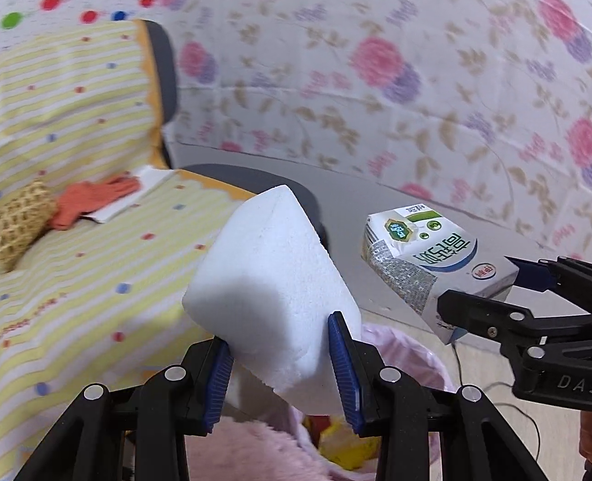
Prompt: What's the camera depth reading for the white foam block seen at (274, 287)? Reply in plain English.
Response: Maybe 9.0 centimeters.

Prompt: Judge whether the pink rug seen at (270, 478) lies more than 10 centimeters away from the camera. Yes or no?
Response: Yes

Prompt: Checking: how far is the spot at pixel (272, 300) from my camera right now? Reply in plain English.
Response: Roughly 8.9 centimeters from the viewpoint.

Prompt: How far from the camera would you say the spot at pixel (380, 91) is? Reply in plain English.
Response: The camera is 51.0 centimeters from the spot at pixel (380, 91).

